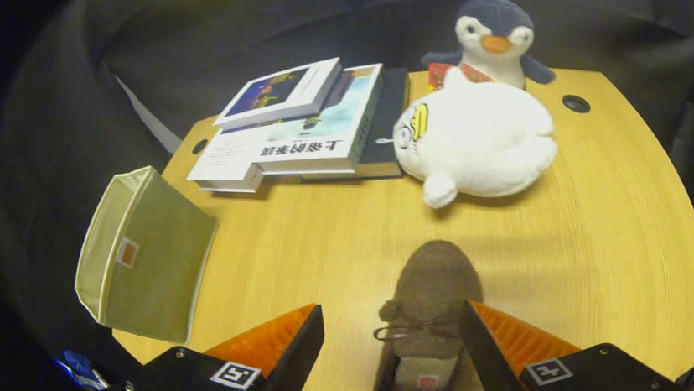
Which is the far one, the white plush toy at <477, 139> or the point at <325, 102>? the point at <325, 102>
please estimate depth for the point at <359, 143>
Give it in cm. 37 centimetres
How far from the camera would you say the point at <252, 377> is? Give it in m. 0.07 metres
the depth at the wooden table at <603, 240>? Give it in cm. 21 centimetres
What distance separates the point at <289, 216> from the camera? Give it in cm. 41 centimetres
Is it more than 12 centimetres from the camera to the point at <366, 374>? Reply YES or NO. YES
